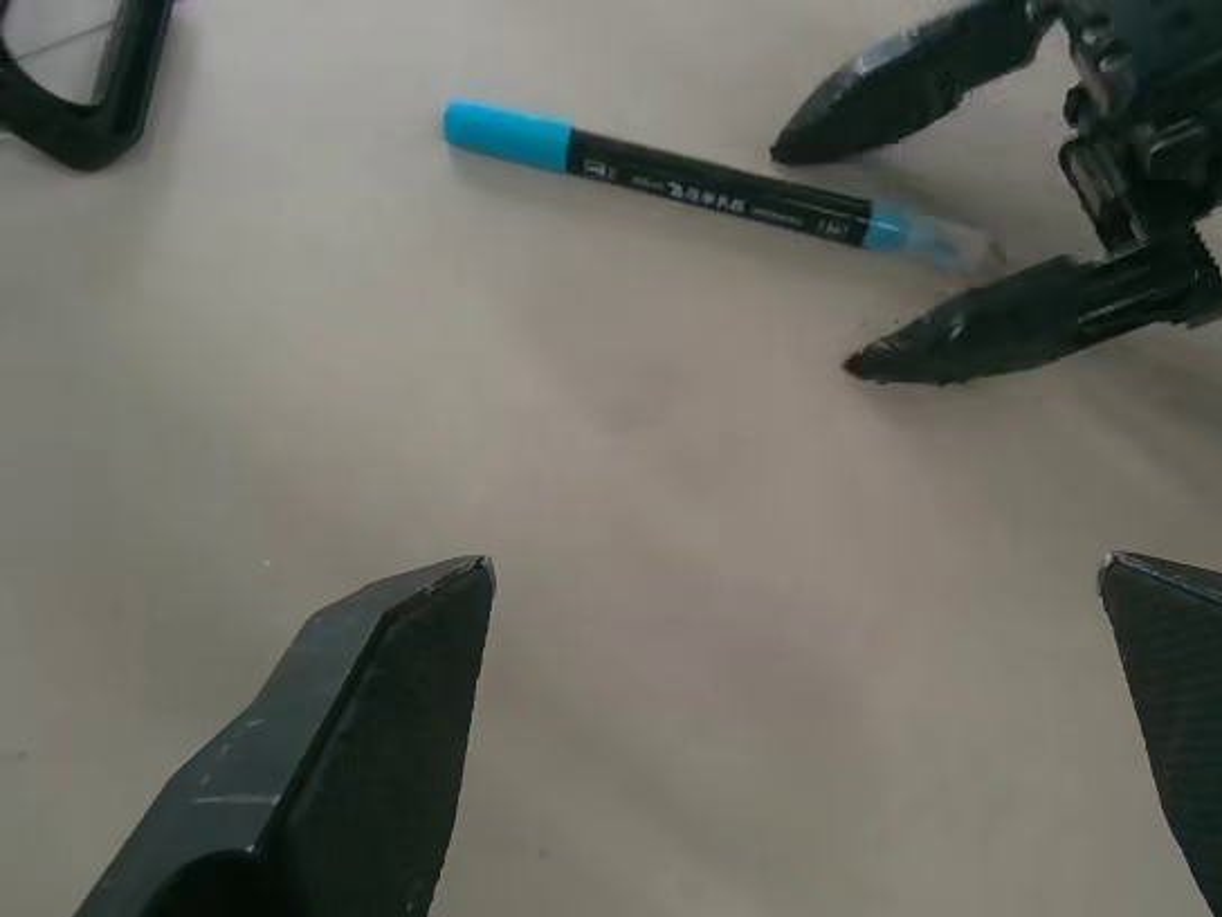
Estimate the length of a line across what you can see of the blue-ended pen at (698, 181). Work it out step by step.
Actual size ≈ 13.7 cm
Opposite edges: (443, 121), (967, 246)
Apparent size = √((967 - 443)² + (246 - 121)²) = 539 px
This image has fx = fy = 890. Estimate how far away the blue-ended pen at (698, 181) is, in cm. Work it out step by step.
Depth = focal length × actual size / apparent size = 890 × 13.7 / 539 = 22.6 cm
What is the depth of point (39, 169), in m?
0.19
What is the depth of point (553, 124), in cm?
22.1
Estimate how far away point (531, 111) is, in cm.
23.0
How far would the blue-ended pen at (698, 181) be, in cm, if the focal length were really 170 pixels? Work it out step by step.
Depth = focal length × actual size / apparent size = 170 × 13.7 / 539 = 4.3 cm
